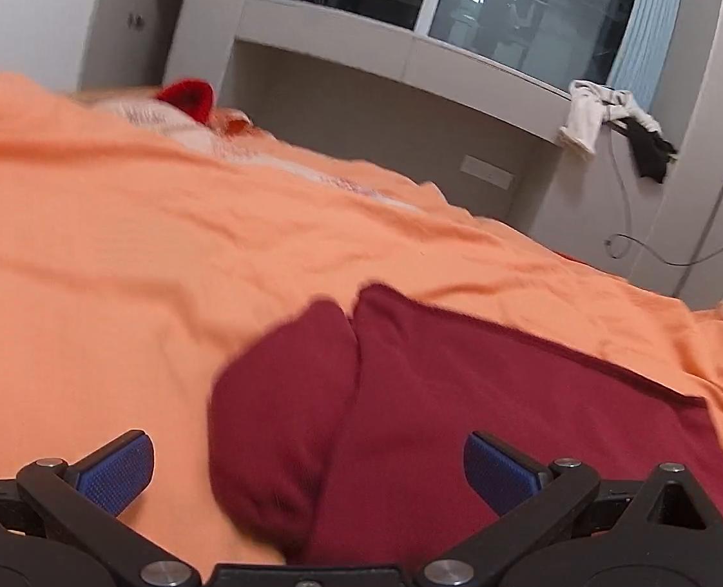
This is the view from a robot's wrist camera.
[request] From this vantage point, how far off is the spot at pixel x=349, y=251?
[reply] 51 cm.
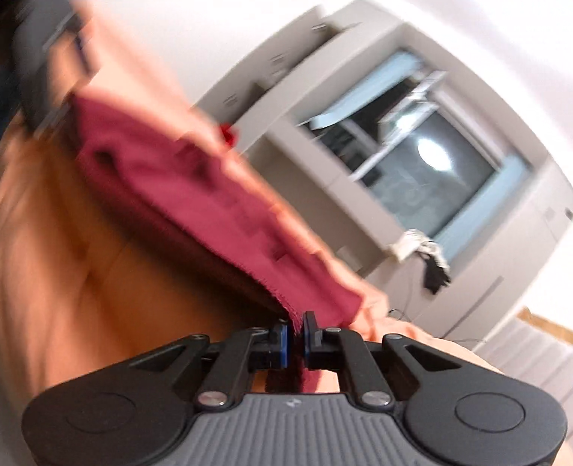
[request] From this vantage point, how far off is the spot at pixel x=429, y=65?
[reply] 223 cm.
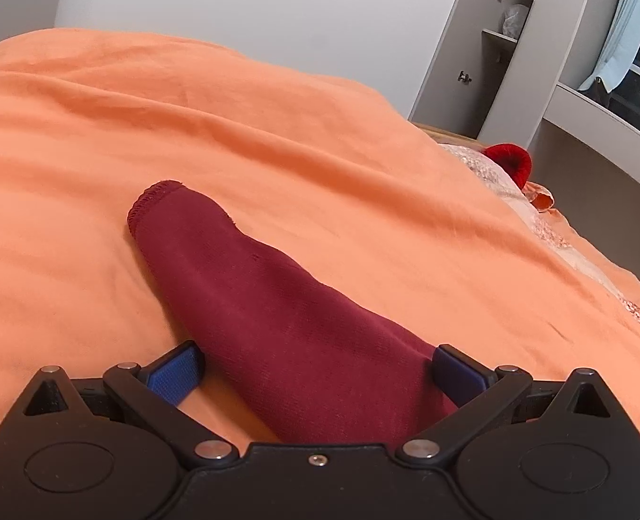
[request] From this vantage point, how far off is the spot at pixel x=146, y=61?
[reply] 29 cm.
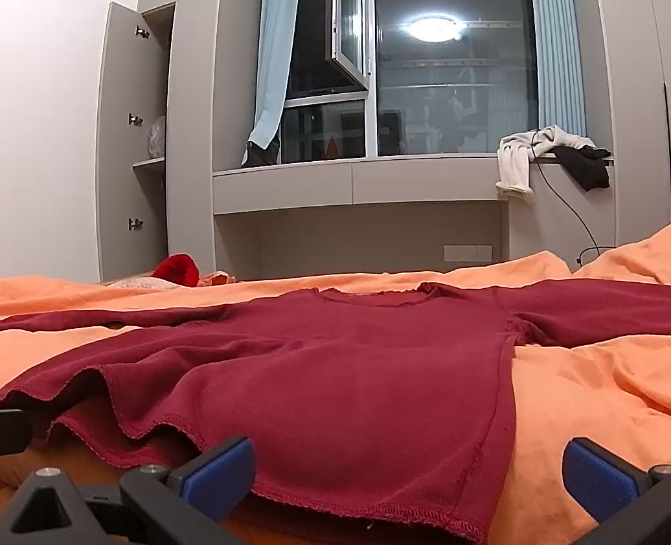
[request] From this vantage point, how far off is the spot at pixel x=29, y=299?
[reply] 76 cm.
